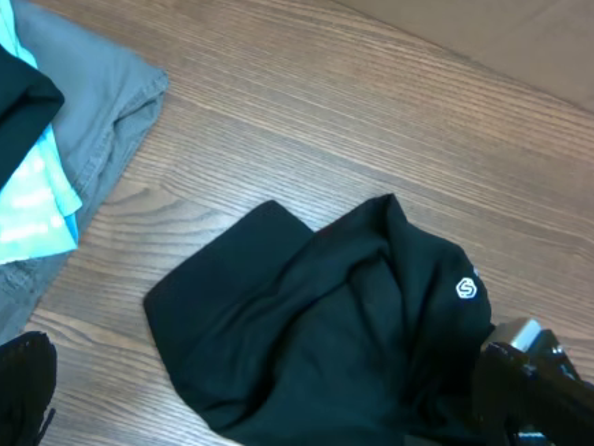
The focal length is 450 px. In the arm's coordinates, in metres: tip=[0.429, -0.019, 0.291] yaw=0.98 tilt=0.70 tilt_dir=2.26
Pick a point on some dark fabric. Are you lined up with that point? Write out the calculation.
Dark fabric: pixel (319, 331)
Spot straight below the gripper: (184, 310)
Gap right in the image ≈ 0.114 m
Gap up in the image ≈ -0.016 m
Image right, in the arm's axes = (cos(yaw), sin(yaw)) = (cos(0.98), sin(0.98)) = (0.557, 0.830)
Image up, in the arm's axes = (-sin(yaw), cos(yaw)) = (-0.830, 0.557)
Move = gap right × image right + gap up × image up = 0.114 × (0.557, 0.830) + (-0.016) × (-0.830, 0.557) = (0.077, 0.086) m
New position = tip + move = (0.429, -0.019) + (0.077, 0.086) = (0.506, 0.067) m
Length of the move = √(0.077² + 0.086²) = 0.115 m
Lined up (within 0.02 m)? 0.115 ≥ 0.02, so no
